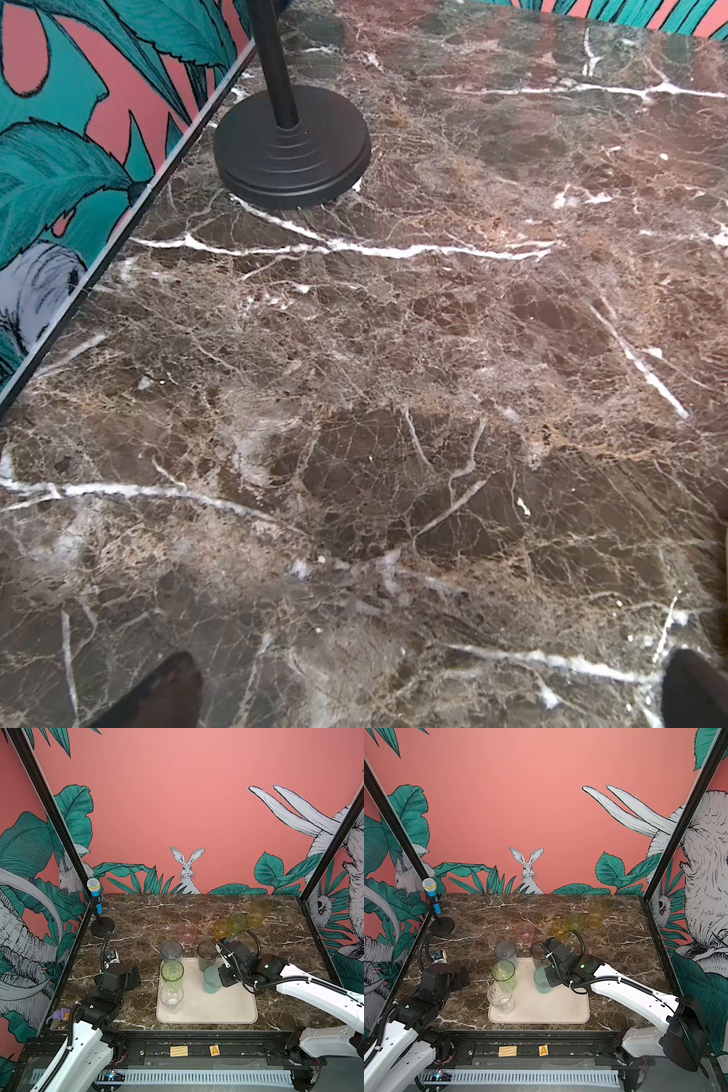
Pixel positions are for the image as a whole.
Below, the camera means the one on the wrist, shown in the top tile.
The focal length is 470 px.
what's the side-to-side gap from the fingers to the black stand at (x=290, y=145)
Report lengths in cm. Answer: 9.1 centimeters to the left.
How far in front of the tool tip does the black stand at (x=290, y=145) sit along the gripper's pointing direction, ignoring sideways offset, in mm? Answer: 316 millimeters or so.
